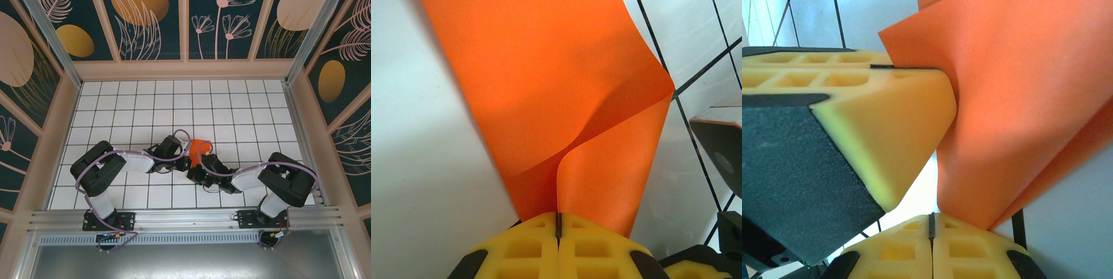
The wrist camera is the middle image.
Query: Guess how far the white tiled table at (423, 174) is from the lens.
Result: Around 74 mm.
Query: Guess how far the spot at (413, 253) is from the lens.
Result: Around 71 mm.
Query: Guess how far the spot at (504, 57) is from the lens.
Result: Around 90 mm.
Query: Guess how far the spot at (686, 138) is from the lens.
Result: Around 154 mm.
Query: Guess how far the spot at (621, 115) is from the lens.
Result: Around 119 mm.
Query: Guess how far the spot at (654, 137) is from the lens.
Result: Around 130 mm.
